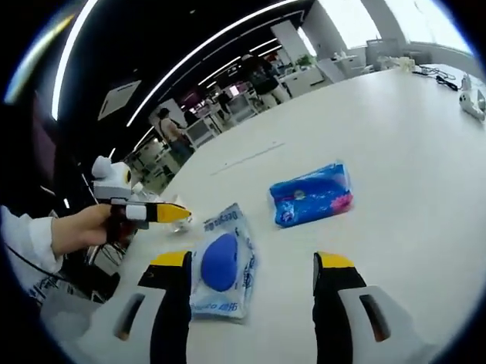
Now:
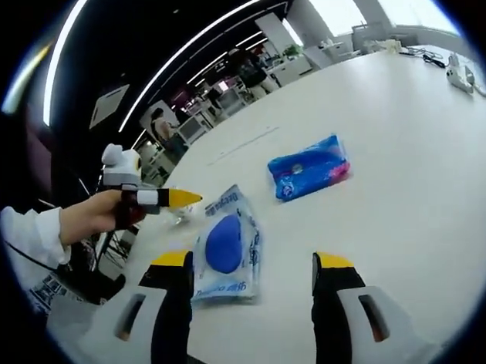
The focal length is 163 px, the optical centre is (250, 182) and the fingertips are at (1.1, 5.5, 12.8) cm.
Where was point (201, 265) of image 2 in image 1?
[196, 280]
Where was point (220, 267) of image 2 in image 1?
[214, 285]
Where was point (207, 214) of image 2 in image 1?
[205, 229]
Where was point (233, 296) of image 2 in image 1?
[224, 316]
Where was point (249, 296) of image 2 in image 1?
[239, 317]
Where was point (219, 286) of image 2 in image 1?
[211, 303]
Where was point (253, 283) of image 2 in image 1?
[244, 305]
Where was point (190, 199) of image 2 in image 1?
[181, 215]
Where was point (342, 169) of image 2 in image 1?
[344, 200]
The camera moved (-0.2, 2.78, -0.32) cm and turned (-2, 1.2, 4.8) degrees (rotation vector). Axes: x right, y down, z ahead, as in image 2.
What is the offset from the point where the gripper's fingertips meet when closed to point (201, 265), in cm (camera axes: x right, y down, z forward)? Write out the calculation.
Same point in image 1: (196, 280)
Lens distortion: too large to triangulate
Estimated depth ≈ 24.6 cm
Right of the camera ≈ -8.4 cm
Down from the camera ≈ 14.3 cm
From the fingertips = (right, down, depth) − fingertips = (-8.4, 14.3, 24.6) − (1.1, 5.5, 12.8) = (-9.5, 8.8, 11.8) cm
Between the fingers? no
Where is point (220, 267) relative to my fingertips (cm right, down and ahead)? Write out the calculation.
Same point in image 1: (214, 285)
Lens distortion: too large to triangulate
Estimated depth ≈ 22.3 cm
Right of the camera ≈ -4.7 cm
Down from the camera ≈ 13.1 cm
From the fingertips = (right, down, depth) − fingertips = (-4.7, 13.1, 22.3) − (1.1, 5.5, 12.8) = (-5.8, 7.6, 9.5) cm
Between the fingers? no
